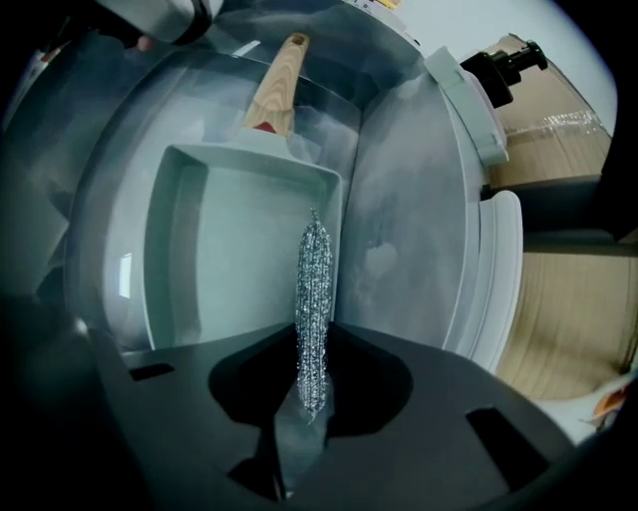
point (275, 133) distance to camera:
10.8 cm.
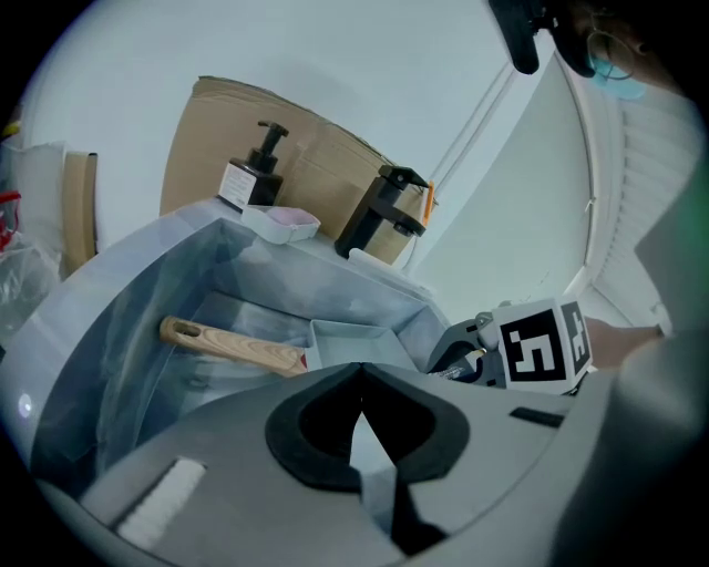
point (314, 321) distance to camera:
27.5 cm.
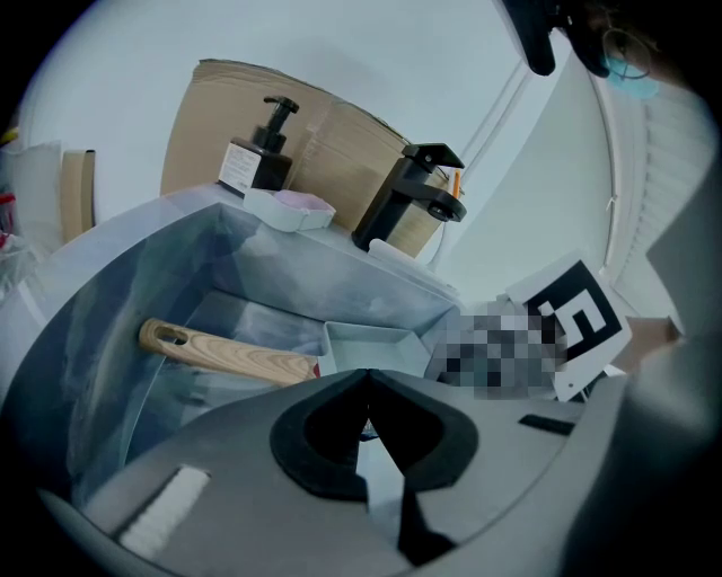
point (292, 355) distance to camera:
15.3 cm.
